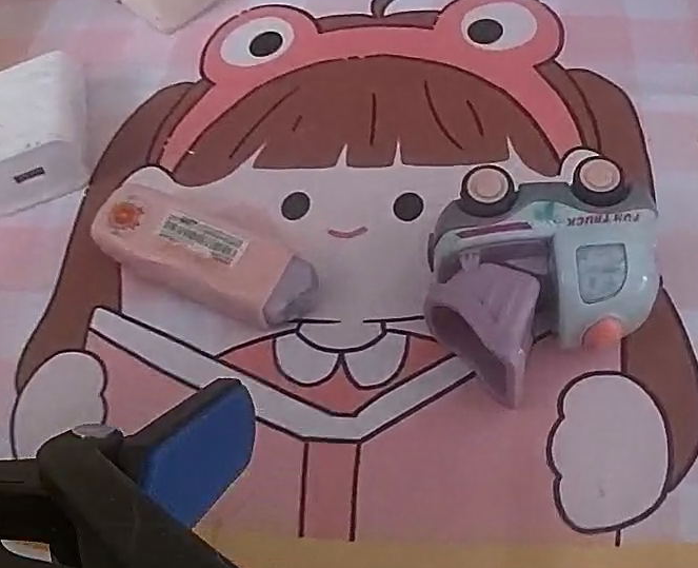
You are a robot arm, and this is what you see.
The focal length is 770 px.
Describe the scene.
A few small items lie on a mat printed with a cartoon girl, including a toy truck on its side, a pink object with a label and a white block with a port. A black gripper with a blue pad reaches in from the lower left.
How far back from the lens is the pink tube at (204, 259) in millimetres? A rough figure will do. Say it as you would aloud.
Two hundred thirty-one millimetres.
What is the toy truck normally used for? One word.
Play
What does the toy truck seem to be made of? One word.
Plastic
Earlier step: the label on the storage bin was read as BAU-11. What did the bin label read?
BAU-11
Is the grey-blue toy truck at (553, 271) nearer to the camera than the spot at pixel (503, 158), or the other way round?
The grey-blue toy truck at (553, 271).
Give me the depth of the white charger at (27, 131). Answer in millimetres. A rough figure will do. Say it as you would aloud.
Two hundred sixty millimetres.
